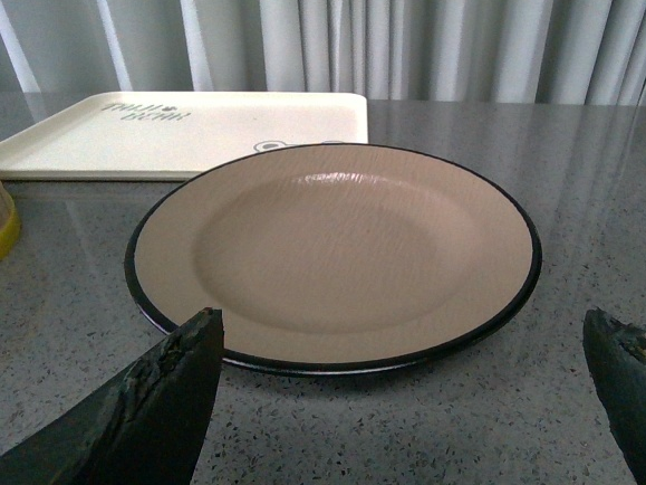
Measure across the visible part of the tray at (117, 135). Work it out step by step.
Actual size: about 38.4 cm
Opposite edges: (11, 136), (367, 136)
Size in pixels = 367 - 11 = 356 px
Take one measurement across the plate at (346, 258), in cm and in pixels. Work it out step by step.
Actual size: about 20.5 cm
Opposite edges: (125, 267), (540, 251)
Size in pixels = sqrt((540 - 125)^2 + (267 - 251)^2) = 415 px
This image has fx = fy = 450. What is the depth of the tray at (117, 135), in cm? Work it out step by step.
Distance = focal length * actual size / size in pixels = 450 * 38.4 / 356 = 48.5 cm
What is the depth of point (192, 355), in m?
0.085
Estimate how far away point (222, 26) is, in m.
0.614
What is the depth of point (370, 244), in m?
0.291
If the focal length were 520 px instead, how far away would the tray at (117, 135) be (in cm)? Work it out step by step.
Distance = focal length * actual size / size in pixels = 520 * 38.4 / 356 = 56.1 cm
